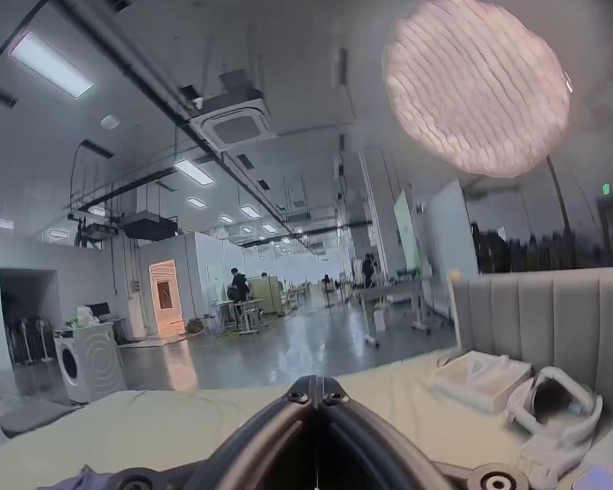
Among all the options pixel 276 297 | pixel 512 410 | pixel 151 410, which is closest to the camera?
pixel 512 410

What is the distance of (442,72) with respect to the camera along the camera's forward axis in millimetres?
831

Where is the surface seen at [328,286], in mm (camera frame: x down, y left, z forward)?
(1104, -579, 6931)

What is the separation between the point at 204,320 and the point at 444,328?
20.340 feet

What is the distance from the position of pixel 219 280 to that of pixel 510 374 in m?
7.48

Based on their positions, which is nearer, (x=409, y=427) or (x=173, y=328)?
(x=409, y=427)

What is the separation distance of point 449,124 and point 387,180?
558.8cm

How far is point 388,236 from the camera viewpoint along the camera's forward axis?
19.812 feet

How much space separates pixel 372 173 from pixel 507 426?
21.228ft

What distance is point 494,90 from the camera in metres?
0.73

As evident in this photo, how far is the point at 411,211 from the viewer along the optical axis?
416.1 centimetres

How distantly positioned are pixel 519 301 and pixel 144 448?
1.46m

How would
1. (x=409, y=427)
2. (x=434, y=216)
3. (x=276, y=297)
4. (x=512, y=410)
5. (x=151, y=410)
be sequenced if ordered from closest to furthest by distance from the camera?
(x=512, y=410) → (x=409, y=427) → (x=151, y=410) → (x=434, y=216) → (x=276, y=297)

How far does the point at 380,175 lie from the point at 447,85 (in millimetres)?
5718

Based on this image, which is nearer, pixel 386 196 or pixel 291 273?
pixel 386 196

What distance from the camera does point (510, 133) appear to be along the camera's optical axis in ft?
2.69

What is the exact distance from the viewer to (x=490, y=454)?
34.9 cm

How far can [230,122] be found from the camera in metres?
3.23

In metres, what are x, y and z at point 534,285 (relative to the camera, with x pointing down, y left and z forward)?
(0.101, -0.673, 0.575)

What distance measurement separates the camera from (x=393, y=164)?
6.36m

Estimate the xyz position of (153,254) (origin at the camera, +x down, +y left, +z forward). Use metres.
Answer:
(0.197, 4.708, 7.230)

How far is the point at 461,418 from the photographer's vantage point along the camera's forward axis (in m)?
0.53

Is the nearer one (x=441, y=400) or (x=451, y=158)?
(x=441, y=400)
